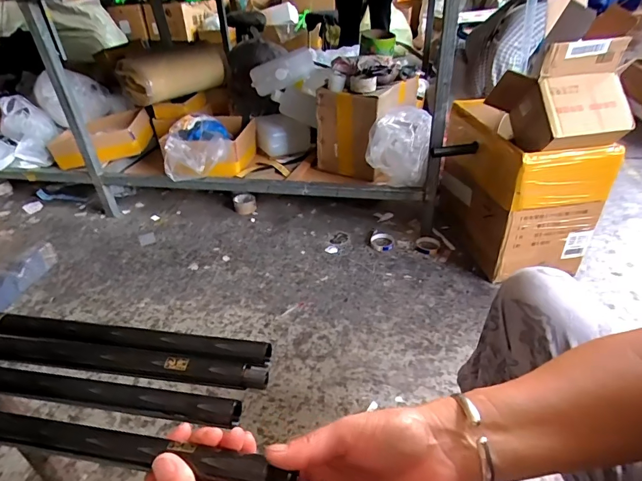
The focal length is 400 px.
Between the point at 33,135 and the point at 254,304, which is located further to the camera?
the point at 33,135

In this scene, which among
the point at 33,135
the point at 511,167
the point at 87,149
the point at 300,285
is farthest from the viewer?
the point at 33,135

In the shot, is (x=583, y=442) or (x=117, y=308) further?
(x=117, y=308)

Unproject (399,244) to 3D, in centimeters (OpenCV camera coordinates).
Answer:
(26.6, 1.3, 137.4)

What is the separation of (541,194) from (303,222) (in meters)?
0.777

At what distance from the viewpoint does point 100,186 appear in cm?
148.7

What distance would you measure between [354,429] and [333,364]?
74.9 cm

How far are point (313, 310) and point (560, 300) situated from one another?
0.734 meters

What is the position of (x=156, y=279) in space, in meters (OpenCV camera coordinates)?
(-0.514, 0.124, 1.264)

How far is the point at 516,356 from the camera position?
520 mm

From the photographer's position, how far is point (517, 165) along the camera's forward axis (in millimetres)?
1053

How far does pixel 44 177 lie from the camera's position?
1477 millimetres

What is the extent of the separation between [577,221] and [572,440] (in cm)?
98.7

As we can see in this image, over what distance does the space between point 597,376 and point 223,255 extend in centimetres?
118.2

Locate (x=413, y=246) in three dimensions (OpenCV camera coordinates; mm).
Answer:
(314, 22, 1365)

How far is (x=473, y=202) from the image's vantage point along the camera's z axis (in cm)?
125.1

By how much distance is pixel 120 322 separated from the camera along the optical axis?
1104mm

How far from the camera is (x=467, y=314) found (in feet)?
3.627

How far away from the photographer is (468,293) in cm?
116.8

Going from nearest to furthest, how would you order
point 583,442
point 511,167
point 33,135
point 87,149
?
1. point 583,442
2. point 511,167
3. point 87,149
4. point 33,135

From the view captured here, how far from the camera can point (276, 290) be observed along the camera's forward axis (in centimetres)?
121.4

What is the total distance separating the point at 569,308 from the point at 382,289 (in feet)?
2.387

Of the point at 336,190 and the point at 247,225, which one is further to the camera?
the point at 247,225
